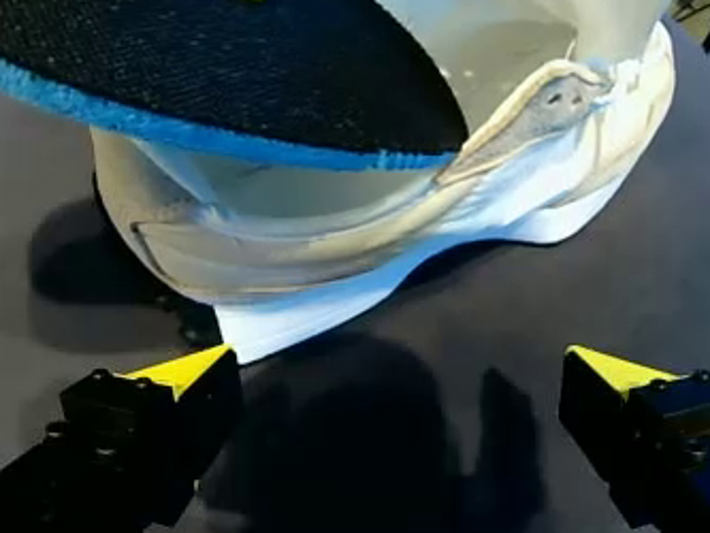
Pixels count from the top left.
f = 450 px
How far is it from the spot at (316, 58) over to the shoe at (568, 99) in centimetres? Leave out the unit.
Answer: 7.9
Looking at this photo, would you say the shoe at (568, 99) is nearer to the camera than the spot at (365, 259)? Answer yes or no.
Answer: yes
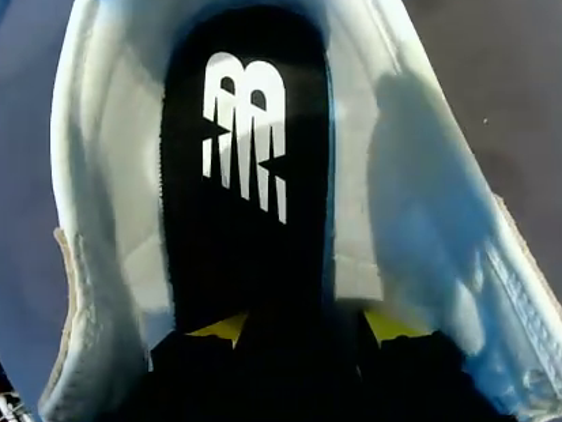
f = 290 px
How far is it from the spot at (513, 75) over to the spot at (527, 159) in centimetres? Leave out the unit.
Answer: 5.4
